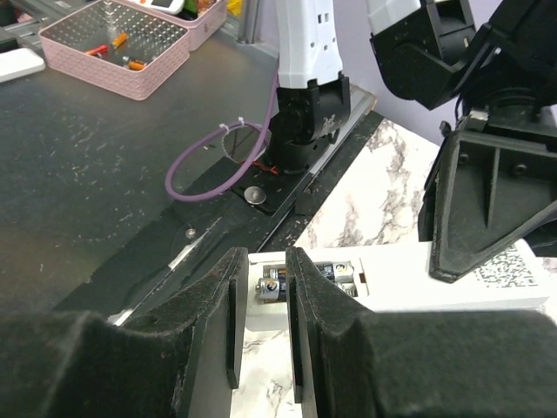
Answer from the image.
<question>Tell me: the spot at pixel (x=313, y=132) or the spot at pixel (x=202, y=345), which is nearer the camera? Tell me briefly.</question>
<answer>The spot at pixel (x=202, y=345) is nearer.</answer>
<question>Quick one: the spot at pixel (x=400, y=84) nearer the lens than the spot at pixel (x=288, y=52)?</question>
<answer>yes</answer>
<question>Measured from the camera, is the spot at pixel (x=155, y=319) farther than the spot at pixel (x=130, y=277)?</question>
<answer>no</answer>
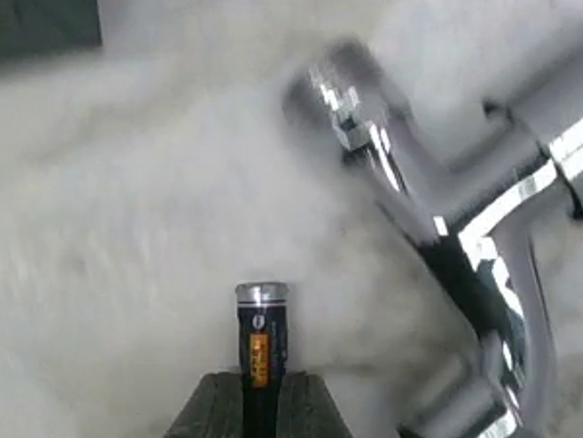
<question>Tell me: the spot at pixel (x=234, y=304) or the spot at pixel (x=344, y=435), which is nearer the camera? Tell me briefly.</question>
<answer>The spot at pixel (x=344, y=435) is nearer.</answer>
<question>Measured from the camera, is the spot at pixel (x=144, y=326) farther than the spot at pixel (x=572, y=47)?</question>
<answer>yes</answer>
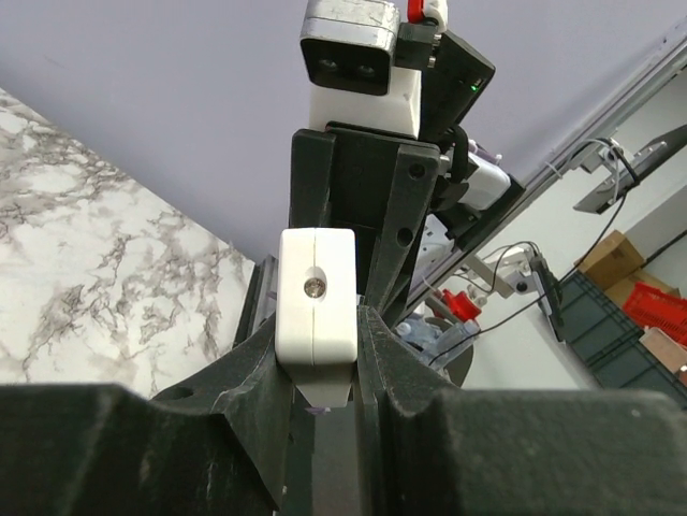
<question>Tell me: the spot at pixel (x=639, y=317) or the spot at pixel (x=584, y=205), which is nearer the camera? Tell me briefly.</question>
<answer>The spot at pixel (x=584, y=205) is nearer.</answer>
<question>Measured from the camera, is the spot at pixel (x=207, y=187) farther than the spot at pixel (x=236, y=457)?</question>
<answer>yes</answer>
